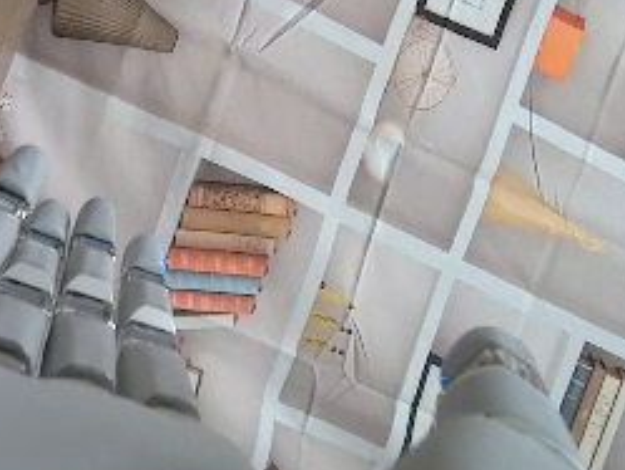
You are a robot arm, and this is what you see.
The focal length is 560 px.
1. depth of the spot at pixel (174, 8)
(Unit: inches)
21.0 inches
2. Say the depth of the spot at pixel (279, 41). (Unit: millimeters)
578 millimeters
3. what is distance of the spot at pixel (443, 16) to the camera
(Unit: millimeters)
648 millimeters
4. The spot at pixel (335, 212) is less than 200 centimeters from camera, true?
yes
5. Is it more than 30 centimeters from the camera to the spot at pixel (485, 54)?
yes
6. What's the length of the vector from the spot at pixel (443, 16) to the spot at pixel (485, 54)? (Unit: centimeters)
5.9 centimeters
